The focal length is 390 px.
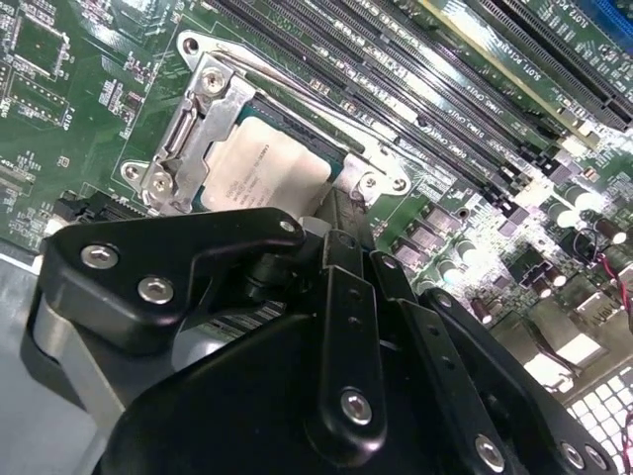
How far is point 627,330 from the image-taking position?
17.0 centimetres

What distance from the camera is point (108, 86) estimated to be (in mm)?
145

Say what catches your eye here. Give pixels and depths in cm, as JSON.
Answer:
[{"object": "cpu", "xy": [262, 168], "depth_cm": 15.2}]

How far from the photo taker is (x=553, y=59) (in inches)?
5.16

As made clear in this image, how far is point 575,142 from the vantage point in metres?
0.13

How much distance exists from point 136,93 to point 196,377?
123 mm

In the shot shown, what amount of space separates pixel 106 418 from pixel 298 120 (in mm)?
115

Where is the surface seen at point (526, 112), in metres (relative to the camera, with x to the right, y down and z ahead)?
(0.080, -0.046, 0.146)

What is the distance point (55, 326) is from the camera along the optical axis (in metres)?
0.07

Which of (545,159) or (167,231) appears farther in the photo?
(545,159)

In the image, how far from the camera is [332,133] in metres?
0.15

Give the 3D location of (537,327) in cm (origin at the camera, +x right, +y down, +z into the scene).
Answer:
(10.8, 4.5, 18.9)

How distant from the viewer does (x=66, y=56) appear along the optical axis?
0.14 meters

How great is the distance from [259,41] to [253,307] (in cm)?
9.3

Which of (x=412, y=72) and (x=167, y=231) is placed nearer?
(x=167, y=231)

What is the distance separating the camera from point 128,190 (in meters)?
0.17

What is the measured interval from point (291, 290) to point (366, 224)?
4.7 cm

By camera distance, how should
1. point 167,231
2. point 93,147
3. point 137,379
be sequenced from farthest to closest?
point 93,147 > point 167,231 > point 137,379
